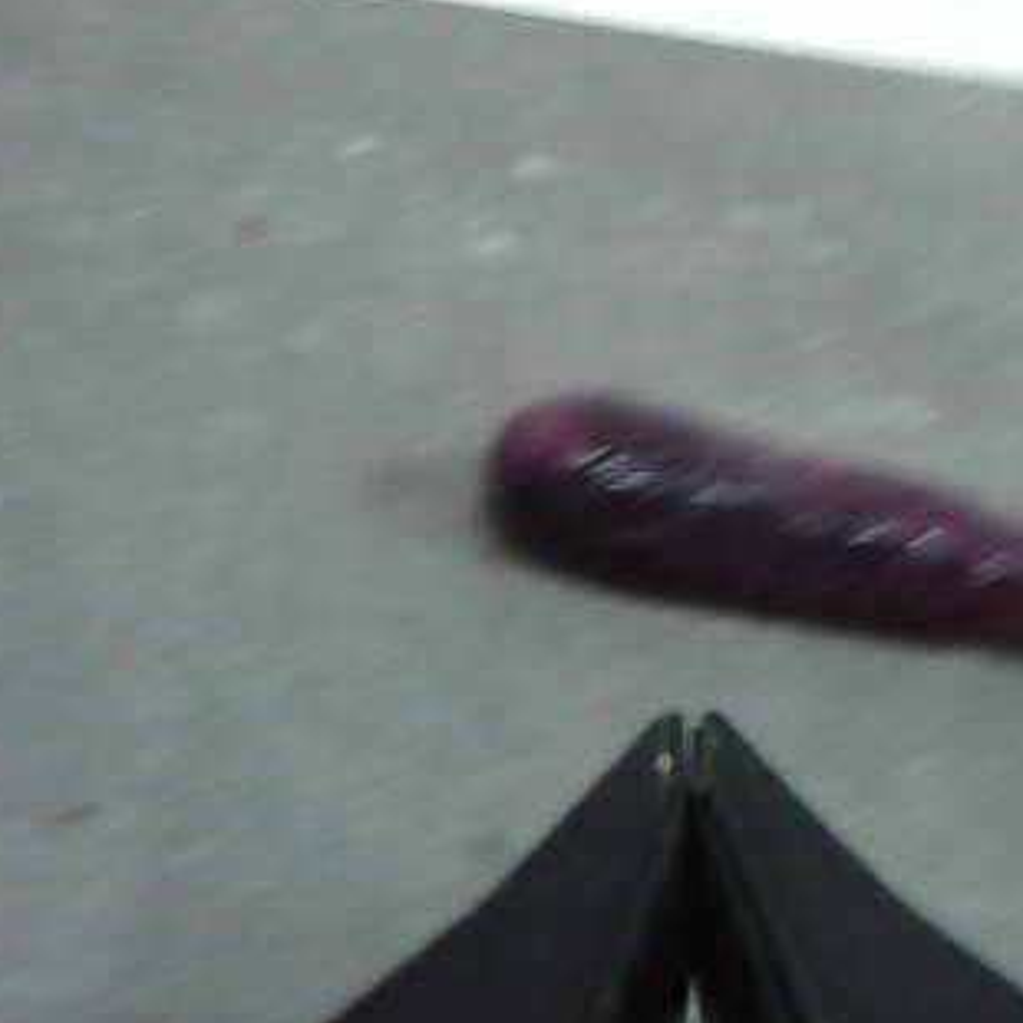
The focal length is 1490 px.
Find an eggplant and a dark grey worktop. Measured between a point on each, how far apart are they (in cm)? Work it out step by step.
Eggplant: pixel (787, 526), depth ≈ 34.3 cm
Dark grey worktop: pixel (41, 496), depth ≈ 34.0 cm
Gap across the image ≈ 16.9 cm
Depth gap = 34.3 − 34.0 = 0.3 cm
Distance = √(gap across the image² + depth gap²) = √(16.9² + 0.3²) = 16.9 cm
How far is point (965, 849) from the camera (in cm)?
30.3
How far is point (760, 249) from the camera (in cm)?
53.5
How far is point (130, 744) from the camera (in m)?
0.28
